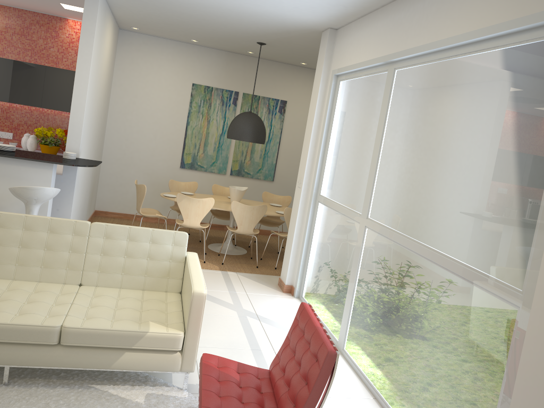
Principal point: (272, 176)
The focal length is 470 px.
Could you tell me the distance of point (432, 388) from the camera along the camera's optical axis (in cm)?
298

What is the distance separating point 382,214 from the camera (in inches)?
154

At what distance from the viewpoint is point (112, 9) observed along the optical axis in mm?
6471

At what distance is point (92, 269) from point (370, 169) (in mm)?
2495

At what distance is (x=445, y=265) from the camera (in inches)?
118

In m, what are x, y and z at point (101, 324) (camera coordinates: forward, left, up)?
(3.10, 1.12, -0.98)

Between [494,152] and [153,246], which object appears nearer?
[494,152]

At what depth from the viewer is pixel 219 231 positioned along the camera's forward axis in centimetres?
848

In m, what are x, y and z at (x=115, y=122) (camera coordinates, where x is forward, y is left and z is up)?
(8.00, 2.67, 0.91)

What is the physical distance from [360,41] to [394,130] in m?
1.28

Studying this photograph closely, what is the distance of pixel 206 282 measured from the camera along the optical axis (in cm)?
560

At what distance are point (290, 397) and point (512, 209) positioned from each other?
1.58 meters

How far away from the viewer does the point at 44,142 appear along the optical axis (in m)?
7.38

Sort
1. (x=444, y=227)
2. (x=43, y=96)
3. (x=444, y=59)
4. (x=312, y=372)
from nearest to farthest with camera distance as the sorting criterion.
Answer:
(x=312, y=372)
(x=444, y=227)
(x=444, y=59)
(x=43, y=96)

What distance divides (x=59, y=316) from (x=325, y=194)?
119 inches

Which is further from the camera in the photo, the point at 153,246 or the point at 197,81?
the point at 197,81

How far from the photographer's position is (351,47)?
495cm

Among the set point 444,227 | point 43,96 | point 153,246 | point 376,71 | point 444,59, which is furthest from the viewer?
point 43,96

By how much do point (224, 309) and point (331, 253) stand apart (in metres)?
1.24

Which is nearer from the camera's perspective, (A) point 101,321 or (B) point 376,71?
(A) point 101,321

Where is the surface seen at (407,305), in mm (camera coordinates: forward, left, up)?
(3381, -972, -931)

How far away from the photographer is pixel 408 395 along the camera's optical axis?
3209 millimetres

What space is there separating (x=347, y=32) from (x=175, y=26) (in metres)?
2.90
